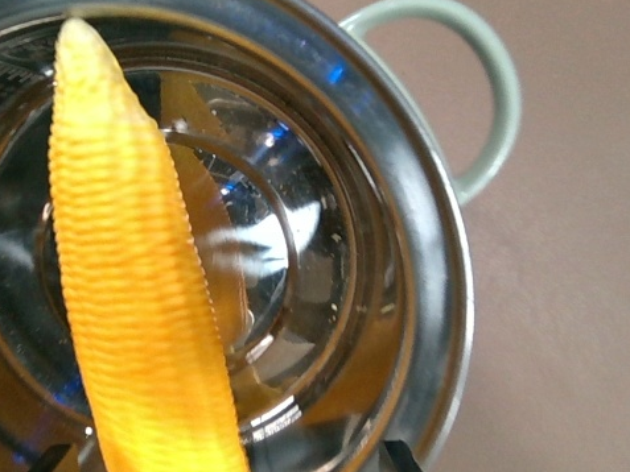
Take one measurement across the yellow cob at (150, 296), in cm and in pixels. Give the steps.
Real size ≈ 5.4 cm
Edge pixels: (68, 317), (206, 283)
Apparent size = √((206 - 68)² + (317 - 283)²) = 142 px
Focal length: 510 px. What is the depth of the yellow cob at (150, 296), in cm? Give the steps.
Depth = focal length × real size / apparent size = 510 × 5.4 / 142 = 19.4 cm
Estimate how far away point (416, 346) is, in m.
0.179
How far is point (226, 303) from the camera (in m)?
0.270
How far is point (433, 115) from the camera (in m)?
0.278
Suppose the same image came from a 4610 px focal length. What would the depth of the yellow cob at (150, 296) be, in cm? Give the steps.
Depth = focal length × real size / apparent size = 4610 × 5.4 / 142 = 175.3 cm
